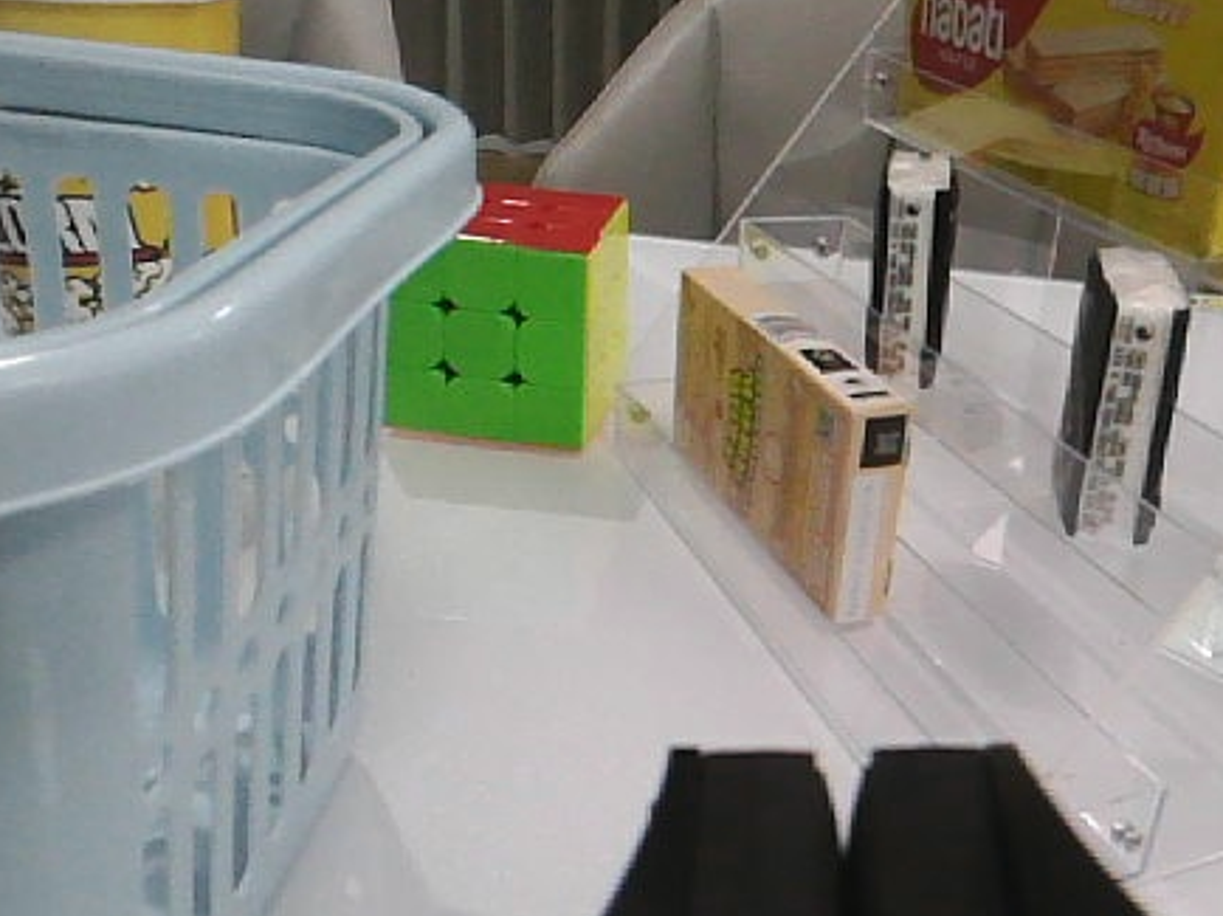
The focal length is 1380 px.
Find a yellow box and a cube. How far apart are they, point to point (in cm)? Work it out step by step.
Yellow box: at (1134, 66), depth ≈ 44.4 cm
Cube: at (505, 314), depth ≈ 57.2 cm
Offset in the image plane ≈ 23.8 cm
Depth offset = 57.2 - 44.4 = 12.8 cm
Straight-line distance = √(offset in the image plane² + depth offset²) = √(23.8² + 12.8²) = 27.0 cm
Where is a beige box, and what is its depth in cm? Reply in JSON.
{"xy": [796, 435], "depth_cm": 49.0}
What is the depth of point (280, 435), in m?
0.28
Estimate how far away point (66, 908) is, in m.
0.24
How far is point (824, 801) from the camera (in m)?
0.10
